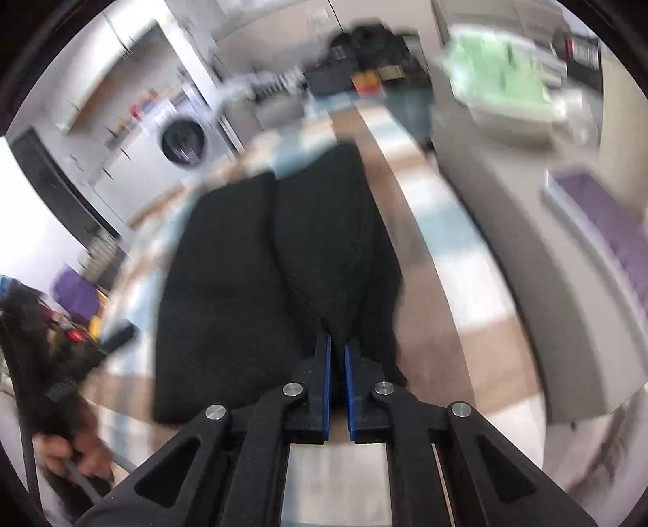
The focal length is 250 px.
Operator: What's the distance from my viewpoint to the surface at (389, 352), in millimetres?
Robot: Somewhere near 160 millimetres.
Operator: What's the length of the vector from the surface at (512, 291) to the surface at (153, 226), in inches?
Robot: About 28.6 inches, straight-line.
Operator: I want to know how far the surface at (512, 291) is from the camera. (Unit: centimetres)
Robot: Looks like 17.4 centimetres.
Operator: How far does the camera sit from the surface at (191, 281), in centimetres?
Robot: The surface at (191, 281) sits about 24.7 centimetres away.
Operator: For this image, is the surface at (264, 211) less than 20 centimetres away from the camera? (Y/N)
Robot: N.
